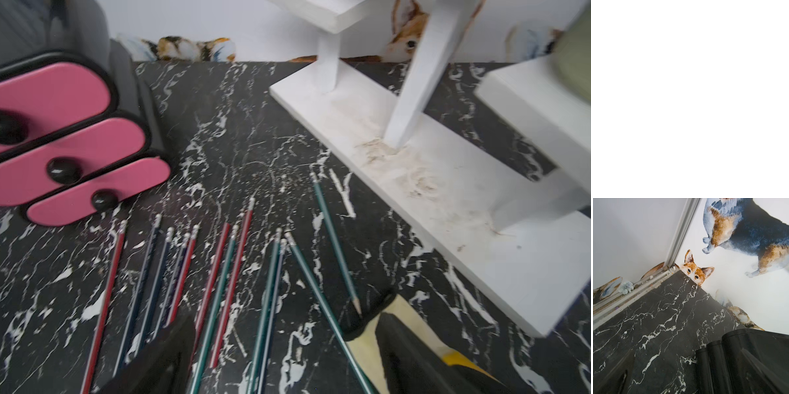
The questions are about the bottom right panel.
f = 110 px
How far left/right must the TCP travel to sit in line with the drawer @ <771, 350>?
right: 5.8 inches
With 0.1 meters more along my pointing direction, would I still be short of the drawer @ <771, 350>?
no
